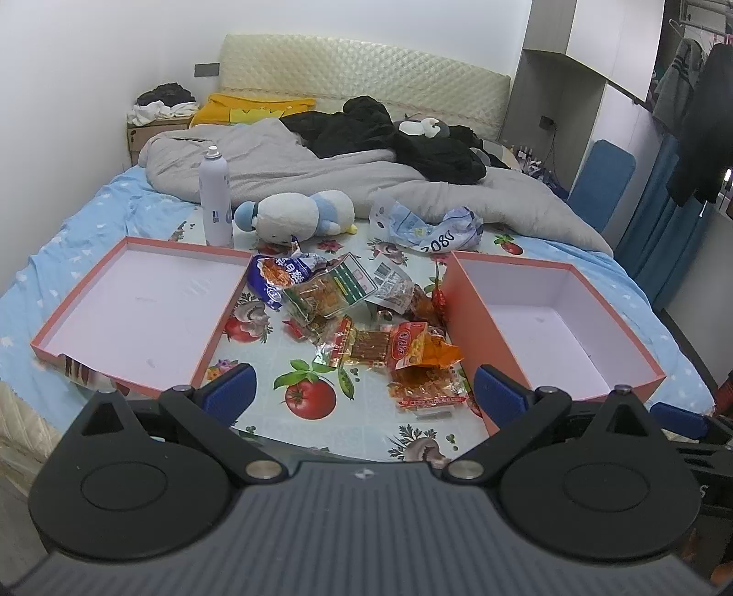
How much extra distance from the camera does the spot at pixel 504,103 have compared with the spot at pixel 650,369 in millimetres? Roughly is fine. 1456 mm
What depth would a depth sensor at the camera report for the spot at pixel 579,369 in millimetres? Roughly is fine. 553 mm
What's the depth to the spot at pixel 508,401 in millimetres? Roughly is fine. 104 mm
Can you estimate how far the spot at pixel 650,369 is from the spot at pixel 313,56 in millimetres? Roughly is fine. 2094 mm
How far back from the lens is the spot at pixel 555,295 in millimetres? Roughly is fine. 687 mm
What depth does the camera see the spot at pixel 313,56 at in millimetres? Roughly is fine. 1660 mm
